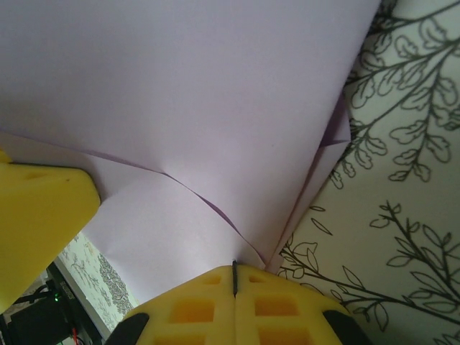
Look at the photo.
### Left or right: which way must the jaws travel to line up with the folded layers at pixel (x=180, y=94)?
left

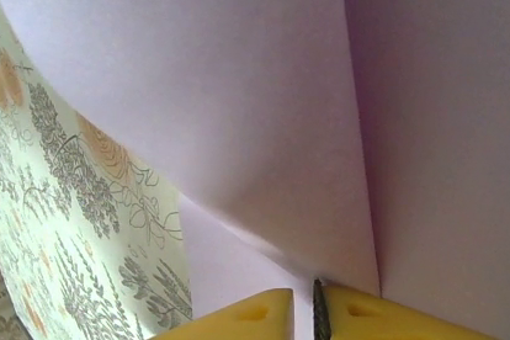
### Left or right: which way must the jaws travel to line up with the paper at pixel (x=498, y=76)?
right

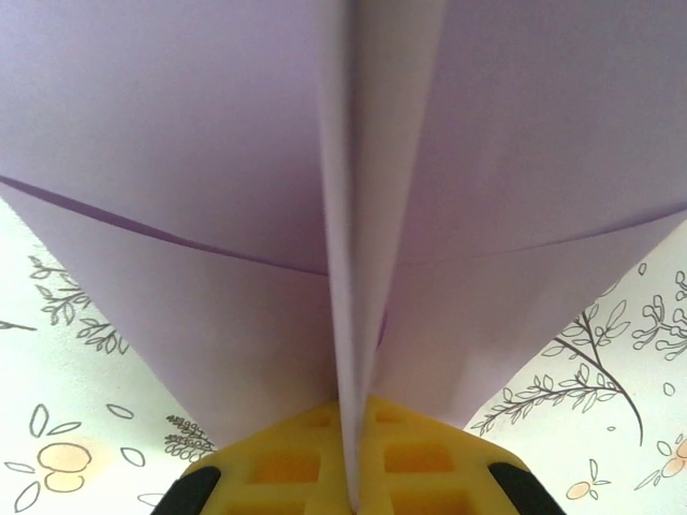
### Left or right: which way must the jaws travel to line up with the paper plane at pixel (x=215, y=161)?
left

